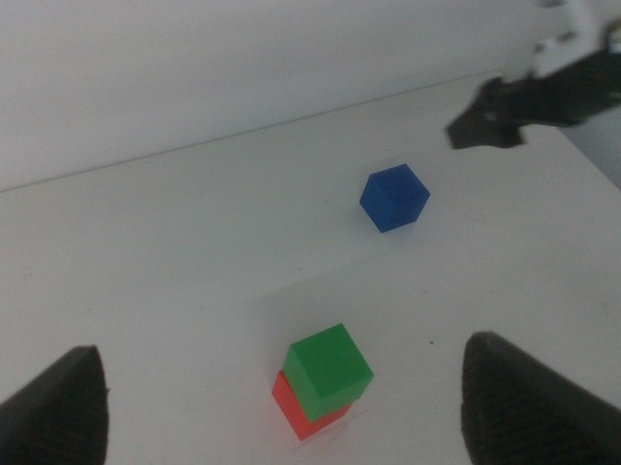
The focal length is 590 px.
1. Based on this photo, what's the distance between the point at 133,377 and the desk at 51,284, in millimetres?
The distance is about 140 mm.
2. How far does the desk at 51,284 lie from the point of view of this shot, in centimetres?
The desk at 51,284 sits about 59.4 cm away.
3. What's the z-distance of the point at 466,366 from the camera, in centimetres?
Somewhere near 11.9 cm.
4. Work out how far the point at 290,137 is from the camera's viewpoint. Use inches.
31.4 in or so.
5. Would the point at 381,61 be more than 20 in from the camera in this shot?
Yes.
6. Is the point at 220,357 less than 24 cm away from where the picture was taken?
No.
